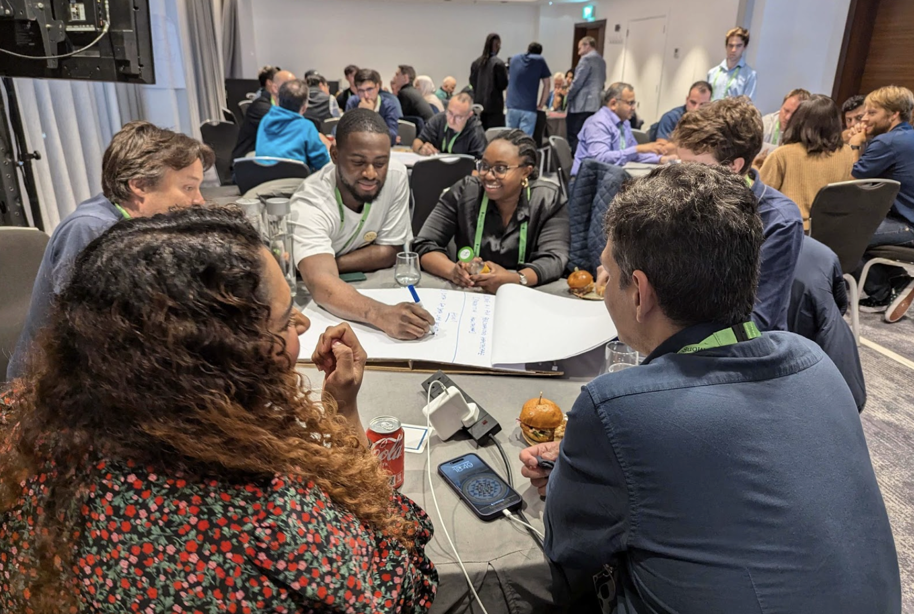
Q1. distance from camera to the green lanyard at x=725, y=337?
A1. 1026 mm.

Q2. What distance separates the coca-cola can at x=387, y=446 from the green lanyard at x=725, y=337?
A2. 562 mm.

Q3. Give me the range from the camera to the spot at x=644, y=316.
A3. 1093 mm.

Q4. Check: the coca-cola can at x=387, y=446 nearer than 470 mm to camera?
A4. No.

Q5. I need to know which is nearer the camera, the large white notepad or the white power adapter.
A5. The white power adapter.

Q6. how far away is the smartphone on table from the camera in this shot
A6. 1183 mm.

Q7. In this picture, how far from the camera is the spot at x=280, y=461?
A7. 876 mm.

